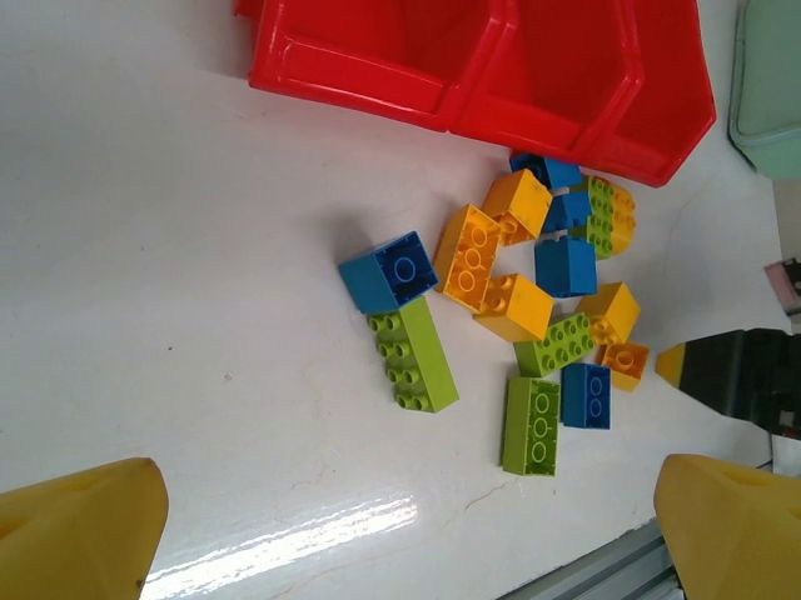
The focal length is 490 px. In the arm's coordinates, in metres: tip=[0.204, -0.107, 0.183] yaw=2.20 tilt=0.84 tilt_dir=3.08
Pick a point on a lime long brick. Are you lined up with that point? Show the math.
Lime long brick: pixel (409, 346)
Where the gripper would land if it went straight down: (203, 423)
Offset right in the picture ~ 0.098 m
Offset up in the picture ~ 0.036 m
Picture right, in the arm's axes = (cos(yaw), sin(yaw)) = (cos(2.20), sin(2.20)) = (-0.589, 0.808)
Picture up, in the arm's axes = (-sin(yaw), cos(yaw)) = (-0.808, -0.589)
Move = offset right * picture right + offset up * picture up = 0.098 * (-0.589, 0.808) + 0.036 * (-0.808, -0.589) = (-0.087, 0.058) m
Target = tip + move = (0.204, -0.107) + (-0.087, 0.058) = (0.117, -0.049) m
Distance to move = sqrt((-0.087)**2 + 0.058**2) = 0.105 m
Lined up (within 0.02 m)? 0.105 >= 0.02, so no
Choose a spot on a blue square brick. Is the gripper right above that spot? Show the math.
Blue square brick: pixel (566, 261)
Where the gripper would land if it went straight down: (203, 423)
Offset right in the picture ~ 0.232 m
Offset up in the picture ~ 0.100 m
Picture right, in the arm's axes = (cos(yaw), sin(yaw)) = (cos(2.20), sin(2.20)) = (-0.589, 0.808)
Picture up, in the arm's axes = (-sin(yaw), cos(yaw)) = (-0.808, -0.589)
Move = offset right * picture right + offset up * picture up = 0.232 * (-0.589, 0.808) + 0.100 * (-0.808, -0.589) = (-0.217, 0.129) m
Target = tip + move = (0.204, -0.107) + (-0.217, 0.129) = (-0.013, 0.022) m
Distance to move = sqrt((-0.217)**2 + 0.129**2) = 0.252 m
Lined up (within 0.02 m)? 0.252 >= 0.02, so no
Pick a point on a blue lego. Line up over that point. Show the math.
Blue lego: pixel (384, 278)
Where the gripper would land if it went straight down: (203, 423)
Offset right in the picture ~ 0.074 m
Offset up in the picture ~ 0.070 m
Picture right, in the arm's axes = (cos(yaw), sin(yaw)) = (cos(2.20), sin(2.20)) = (-0.589, 0.808)
Picture up, in the arm's axes = (-sin(yaw), cos(yaw)) = (-0.808, -0.589)
Move = offset right * picture right + offset up * picture up = 0.074 * (-0.589, 0.808) + 0.070 * (-0.808, -0.589) = (-0.100, 0.019) m
Target = tip + move = (0.204, -0.107) + (-0.100, 0.019) = (0.104, -0.088) m
Distance to move = sqrt((-0.100)**2 + 0.019**2) = 0.102 m
Lined up already (within 0.02 m)? 0.102 >= 0.02, so no
